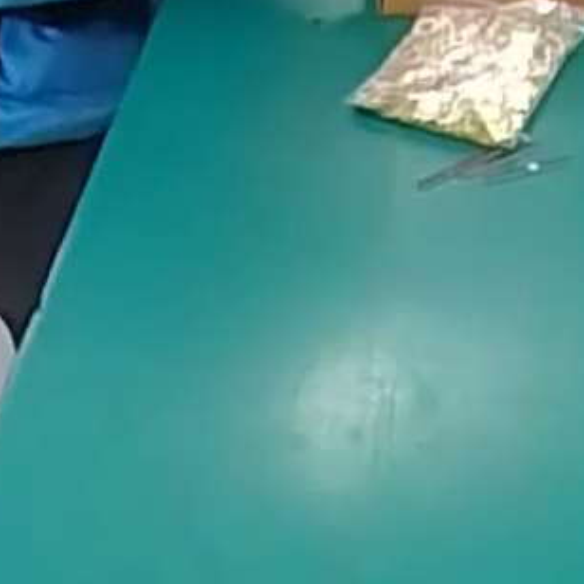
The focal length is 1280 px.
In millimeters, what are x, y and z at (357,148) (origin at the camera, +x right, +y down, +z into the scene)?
(37, -77, 712)

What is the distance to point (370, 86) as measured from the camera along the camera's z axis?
0.715 meters

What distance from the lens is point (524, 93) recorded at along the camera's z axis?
2.335 feet

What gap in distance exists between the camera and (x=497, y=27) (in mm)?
772

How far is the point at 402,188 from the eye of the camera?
2.254ft

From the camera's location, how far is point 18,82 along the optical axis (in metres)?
0.946

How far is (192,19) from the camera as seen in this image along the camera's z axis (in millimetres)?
801

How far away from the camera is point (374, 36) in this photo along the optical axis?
772 mm

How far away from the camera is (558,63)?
750mm

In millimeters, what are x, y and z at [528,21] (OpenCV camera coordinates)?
(141, -159, 777)

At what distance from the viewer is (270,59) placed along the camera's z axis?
753 millimetres

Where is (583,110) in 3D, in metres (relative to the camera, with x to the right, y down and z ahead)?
(0.162, -0.100, 0.716)

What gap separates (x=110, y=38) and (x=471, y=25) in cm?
30.3
